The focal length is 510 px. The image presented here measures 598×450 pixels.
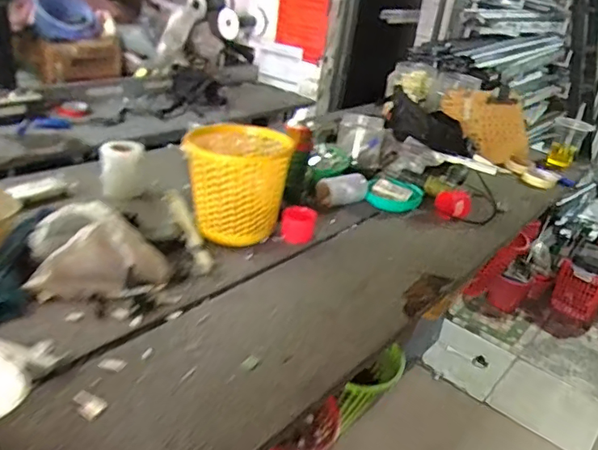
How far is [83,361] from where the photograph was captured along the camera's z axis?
72.1 cm

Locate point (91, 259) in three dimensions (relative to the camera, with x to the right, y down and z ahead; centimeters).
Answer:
(-35.1, 5.8, 86.9)

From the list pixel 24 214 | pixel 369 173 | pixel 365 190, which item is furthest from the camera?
pixel 369 173

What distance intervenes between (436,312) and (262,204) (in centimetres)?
88.6

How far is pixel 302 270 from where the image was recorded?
3.292 ft

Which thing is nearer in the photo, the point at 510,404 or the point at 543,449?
the point at 543,449

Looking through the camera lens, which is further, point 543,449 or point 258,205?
point 543,449

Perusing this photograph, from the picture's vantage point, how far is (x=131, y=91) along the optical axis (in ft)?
7.967

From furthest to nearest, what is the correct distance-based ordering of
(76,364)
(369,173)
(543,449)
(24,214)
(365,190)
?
1. (543,449)
2. (369,173)
3. (365,190)
4. (24,214)
5. (76,364)

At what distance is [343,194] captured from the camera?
4.168 feet

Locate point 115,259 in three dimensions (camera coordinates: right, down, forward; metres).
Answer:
(-0.317, 0.060, 0.891)

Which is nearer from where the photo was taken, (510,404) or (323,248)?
(323,248)

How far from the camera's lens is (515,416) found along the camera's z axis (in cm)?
240.8

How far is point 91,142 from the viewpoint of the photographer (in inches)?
74.36

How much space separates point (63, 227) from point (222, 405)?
0.460 meters

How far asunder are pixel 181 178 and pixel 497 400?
193.8 centimetres

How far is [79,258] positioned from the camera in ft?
2.823

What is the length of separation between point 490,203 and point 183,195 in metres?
0.839

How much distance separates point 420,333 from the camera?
2.320 meters

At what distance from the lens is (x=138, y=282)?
2.826ft

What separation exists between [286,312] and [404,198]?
61.1 centimetres

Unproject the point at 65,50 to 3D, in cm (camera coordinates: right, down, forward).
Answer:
(-97.6, -72.6, 214.3)

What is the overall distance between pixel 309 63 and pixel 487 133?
1.283 meters
